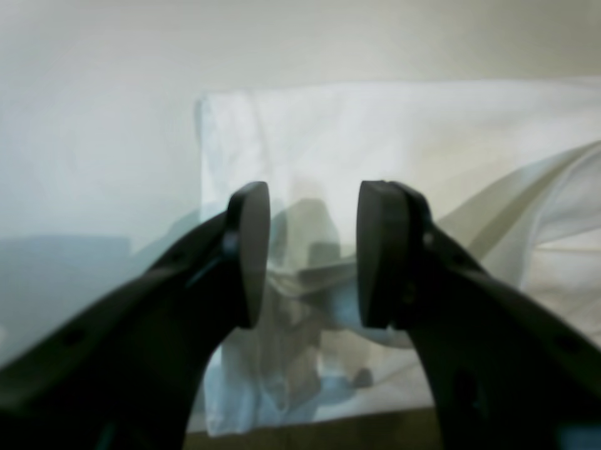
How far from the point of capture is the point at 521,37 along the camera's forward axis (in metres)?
0.157

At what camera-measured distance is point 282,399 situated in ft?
0.511

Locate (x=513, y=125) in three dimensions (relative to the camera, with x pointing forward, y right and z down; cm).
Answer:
(16.2, 10.7, -5.0)

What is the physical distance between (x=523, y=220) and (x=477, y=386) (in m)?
0.128

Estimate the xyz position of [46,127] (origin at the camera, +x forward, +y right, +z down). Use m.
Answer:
(0.140, -0.098, -0.038)

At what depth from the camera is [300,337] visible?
6.23 inches

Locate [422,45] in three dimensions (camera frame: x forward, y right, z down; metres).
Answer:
(0.152, 0.056, -0.082)

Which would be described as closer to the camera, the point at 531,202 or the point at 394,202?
the point at 394,202

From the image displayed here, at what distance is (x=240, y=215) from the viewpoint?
0.294 feet

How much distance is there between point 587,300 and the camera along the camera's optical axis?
0.181 metres

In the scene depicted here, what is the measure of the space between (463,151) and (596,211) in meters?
0.087

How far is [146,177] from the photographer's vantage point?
146 millimetres

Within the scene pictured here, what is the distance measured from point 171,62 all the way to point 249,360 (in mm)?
130

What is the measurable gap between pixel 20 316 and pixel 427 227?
0.165m

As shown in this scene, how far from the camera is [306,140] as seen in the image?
15.1 cm

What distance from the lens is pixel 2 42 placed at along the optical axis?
134 mm

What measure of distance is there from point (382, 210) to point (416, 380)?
11.2cm

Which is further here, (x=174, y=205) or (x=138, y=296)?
(x=174, y=205)

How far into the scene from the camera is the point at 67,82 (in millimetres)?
138

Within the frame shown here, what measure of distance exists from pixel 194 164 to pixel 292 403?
116 millimetres
